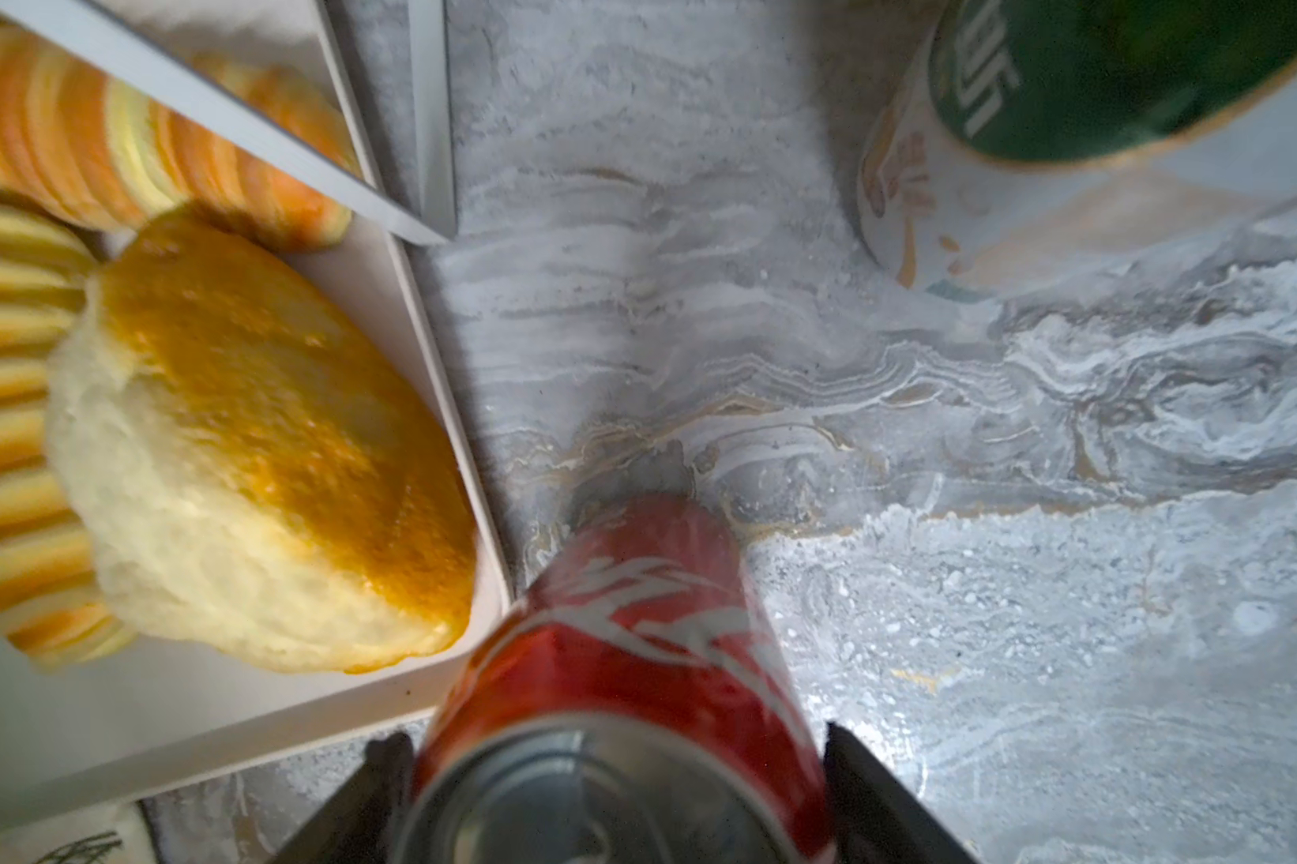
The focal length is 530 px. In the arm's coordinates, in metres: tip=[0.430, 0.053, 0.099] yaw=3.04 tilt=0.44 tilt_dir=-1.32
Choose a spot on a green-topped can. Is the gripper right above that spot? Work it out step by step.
Green-topped can: at (1038, 123)
Spot straight below the gripper: (614, 762)
Gap right in the picture ~ 0.065 m
Gap up in the picture ~ 0.098 m
Picture right, in the arm's axes = (cos(yaw), sin(yaw)) = (cos(3.04), sin(3.04)) = (-0.995, 0.101)
Picture up, in the arm's axes = (-sin(yaw), cos(yaw)) = (-0.101, -0.995)
Move = gap right * picture right + gap up * picture up = 0.065 * (-0.995, 0.101) + 0.098 * (-0.101, -0.995) = (-0.075, -0.091) m
New position = tip + move = (0.430, 0.053) + (-0.075, -0.091) = (0.355, -0.038) m
Length of the move = sqrt((-0.075)**2 + (-0.091)**2) = 0.118 m
Lined up (within 0.02 m)? 0.118 >= 0.02, so no
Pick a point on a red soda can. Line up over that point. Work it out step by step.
Red soda can: at (627, 656)
Spot straight below the gripper: (614, 762)
Gap right in the picture ~ 0.005 m
Gap up in the picture ~ 0.027 m
Picture right, in the arm's axes = (cos(yaw), sin(yaw)) = (cos(3.04), sin(3.04)) = (-0.995, 0.101)
Picture up, in the arm's axes = (-sin(yaw), cos(yaw)) = (-0.101, -0.995)
Move = gap right * picture right + gap up * picture up = 0.005 * (-0.995, 0.101) + 0.027 * (-0.101, -0.995) = (-0.008, -0.026) m
New position = tip + move = (0.430, 0.053) + (-0.008, -0.026) = (0.422, 0.027) m
Length of the move = sqrt((-0.008)**2 + (-0.026)**2) = 0.027 m
Lined up before moving (within 0.02 m)? 0.027 >= 0.02, so no
